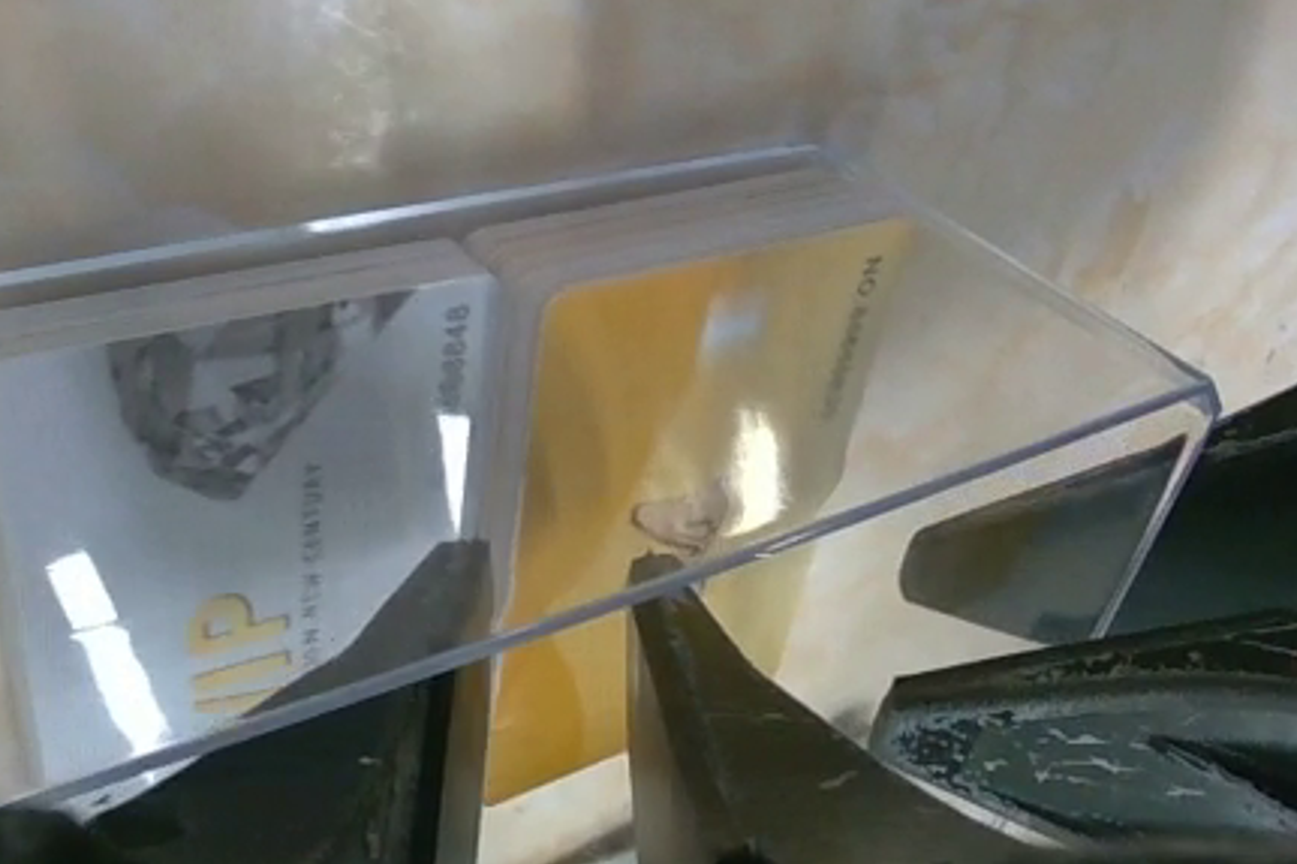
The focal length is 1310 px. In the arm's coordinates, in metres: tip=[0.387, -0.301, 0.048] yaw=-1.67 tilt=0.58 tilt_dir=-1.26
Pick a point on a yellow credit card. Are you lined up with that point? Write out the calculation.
Yellow credit card: pixel (708, 350)
Spot straight below the gripper: (504, 542)
Gap right in the image: about 0.029 m
Gap up in the image: about 0.017 m
Image right, in the arm's axes = (cos(yaw), sin(yaw)) = (cos(-1.67), sin(-1.67)) = (-0.099, -0.995)
Image up, in the arm's axes = (-sin(yaw), cos(yaw)) = (0.995, -0.099)
Move = gap right * image right + gap up * image up = 0.029 * (-0.099, -0.995) + 0.017 * (0.995, -0.099) = (0.014, -0.031) m
New position = tip + move = (0.387, -0.301) + (0.014, -0.031) = (0.401, -0.332) m
Distance to move = sqrt(0.014^2 + (-0.031)^2) = 0.034 m
Lined up (within 0.02 m)? 0.034 >= 0.02, so no
